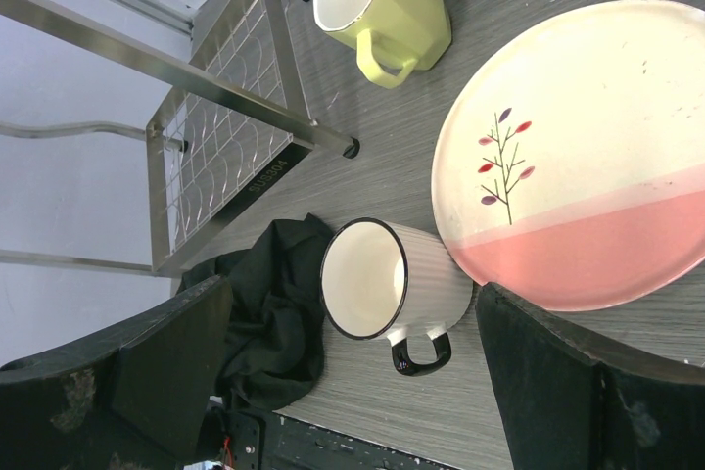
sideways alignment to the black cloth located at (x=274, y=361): left by 81 millimetres
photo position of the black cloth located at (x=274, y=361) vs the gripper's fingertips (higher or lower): lower
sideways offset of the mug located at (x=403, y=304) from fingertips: right by 32 millimetres
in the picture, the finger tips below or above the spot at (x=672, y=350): above
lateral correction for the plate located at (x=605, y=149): right by 159 millimetres
